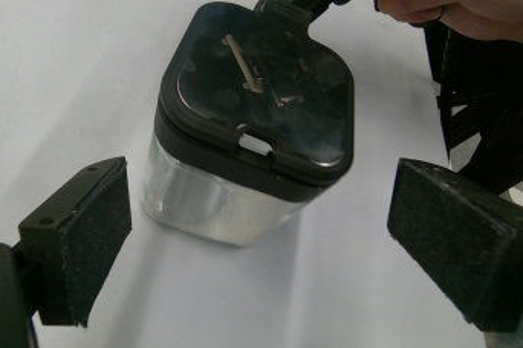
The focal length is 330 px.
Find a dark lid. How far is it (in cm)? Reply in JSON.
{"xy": [256, 84], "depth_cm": 12.3}
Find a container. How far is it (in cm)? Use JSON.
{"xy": [251, 145], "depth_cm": 11.5}
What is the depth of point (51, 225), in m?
0.066
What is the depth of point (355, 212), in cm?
22.2
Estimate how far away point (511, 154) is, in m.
0.405
